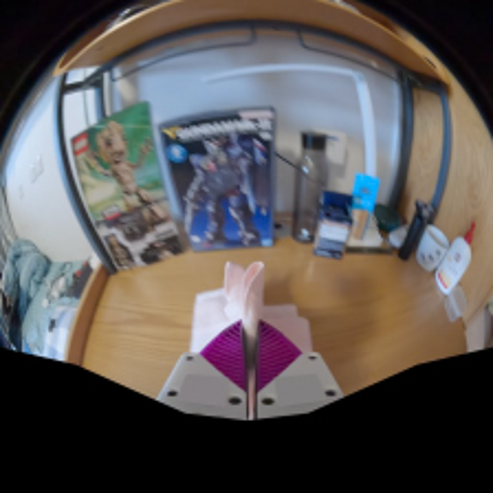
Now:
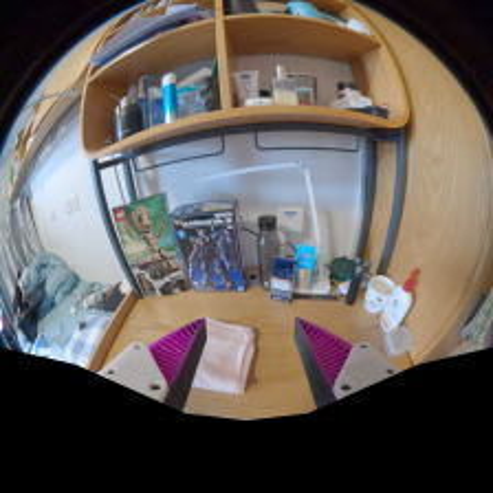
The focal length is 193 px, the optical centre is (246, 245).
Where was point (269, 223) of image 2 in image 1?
[317, 139]
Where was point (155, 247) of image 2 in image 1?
[130, 186]
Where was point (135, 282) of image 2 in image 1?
[104, 250]
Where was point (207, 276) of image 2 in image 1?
[217, 224]
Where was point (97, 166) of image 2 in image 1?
[62, 90]
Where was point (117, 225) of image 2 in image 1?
[75, 161]
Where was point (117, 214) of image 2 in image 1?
[77, 144]
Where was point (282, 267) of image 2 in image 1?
[332, 206]
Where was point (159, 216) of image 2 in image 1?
[139, 134]
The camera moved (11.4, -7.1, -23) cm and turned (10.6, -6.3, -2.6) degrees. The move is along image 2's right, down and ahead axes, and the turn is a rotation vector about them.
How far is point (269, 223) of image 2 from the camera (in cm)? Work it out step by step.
Match in image 1: (317, 139)
Lens distortion: too large to triangulate
Depth ≈ 55.2 cm
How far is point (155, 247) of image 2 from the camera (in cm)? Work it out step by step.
Match in image 1: (130, 186)
Lens distortion: too large to triangulate
Depth ≈ 59.8 cm
